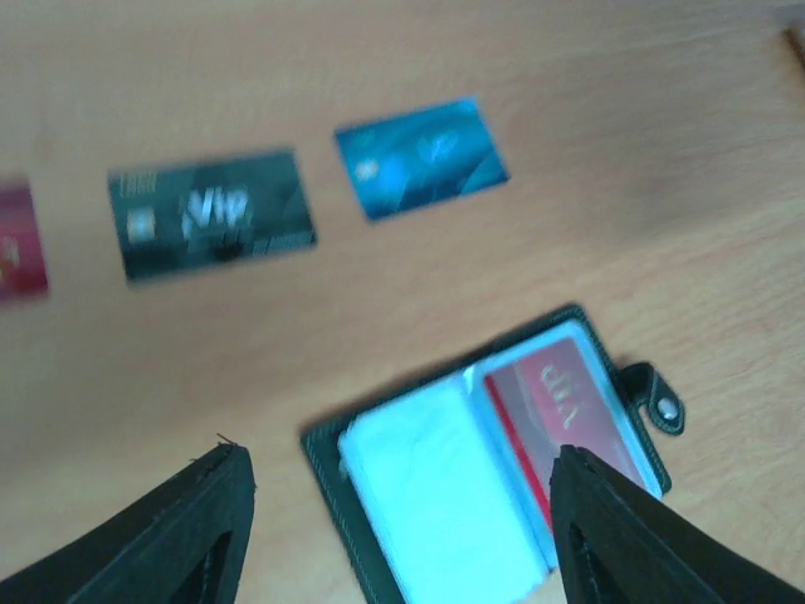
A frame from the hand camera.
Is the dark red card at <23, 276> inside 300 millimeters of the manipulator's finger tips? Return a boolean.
true
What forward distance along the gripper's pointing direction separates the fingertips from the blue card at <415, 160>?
191 millimeters
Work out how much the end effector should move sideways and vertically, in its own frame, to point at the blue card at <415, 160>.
5 millimeters right; 25 millimeters up
